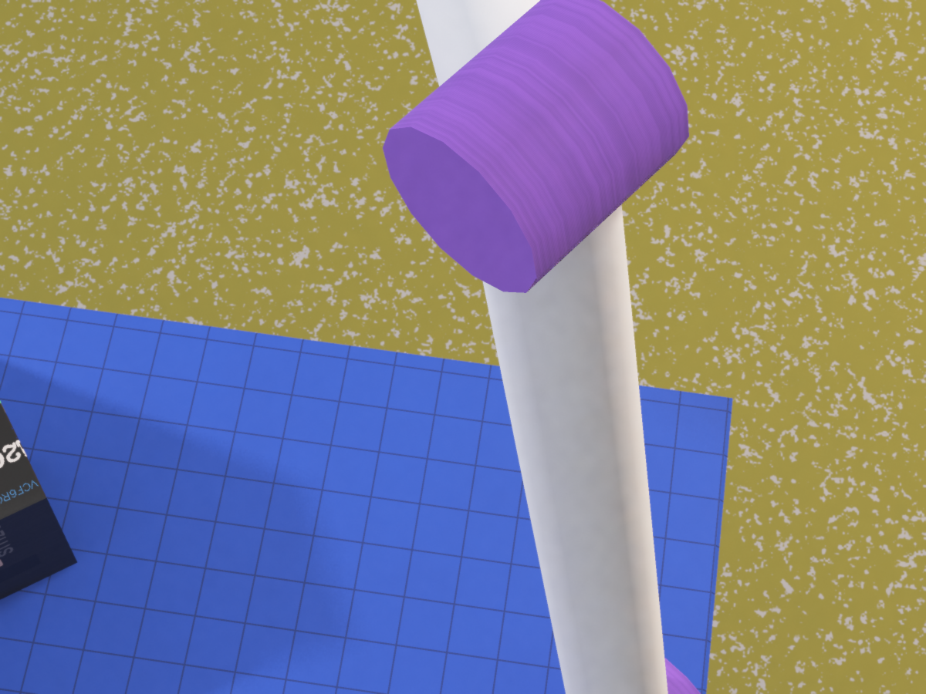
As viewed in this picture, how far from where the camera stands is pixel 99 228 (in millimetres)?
1891

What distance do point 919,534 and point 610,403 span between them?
1243 mm

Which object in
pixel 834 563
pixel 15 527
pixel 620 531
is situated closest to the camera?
pixel 620 531

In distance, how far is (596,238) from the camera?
1.709 ft

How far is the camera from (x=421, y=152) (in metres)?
0.493

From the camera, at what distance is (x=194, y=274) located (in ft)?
6.137

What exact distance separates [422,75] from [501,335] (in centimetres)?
144.1

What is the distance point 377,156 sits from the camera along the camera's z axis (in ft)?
6.347

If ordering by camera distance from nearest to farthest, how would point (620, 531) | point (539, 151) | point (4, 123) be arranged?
point (539, 151) < point (620, 531) < point (4, 123)

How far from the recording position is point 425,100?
1.643 ft

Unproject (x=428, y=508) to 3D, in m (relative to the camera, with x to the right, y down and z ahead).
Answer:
(-0.019, 0.088, 1.033)

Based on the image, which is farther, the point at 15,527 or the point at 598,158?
the point at 15,527

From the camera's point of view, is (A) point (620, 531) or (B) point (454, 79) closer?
(B) point (454, 79)

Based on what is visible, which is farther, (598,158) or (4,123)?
(4,123)

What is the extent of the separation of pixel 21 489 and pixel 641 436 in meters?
0.414

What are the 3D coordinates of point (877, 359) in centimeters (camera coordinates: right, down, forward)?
(40.0, 1.2, 184.2)

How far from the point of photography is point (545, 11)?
1.654 feet

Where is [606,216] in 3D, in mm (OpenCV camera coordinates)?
(39, -35, 512)

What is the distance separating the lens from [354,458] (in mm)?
1045

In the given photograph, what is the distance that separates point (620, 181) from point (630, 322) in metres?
0.082

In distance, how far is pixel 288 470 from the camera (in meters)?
1.041

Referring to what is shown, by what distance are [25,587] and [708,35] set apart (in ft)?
3.947

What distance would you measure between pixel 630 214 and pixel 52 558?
1020 millimetres
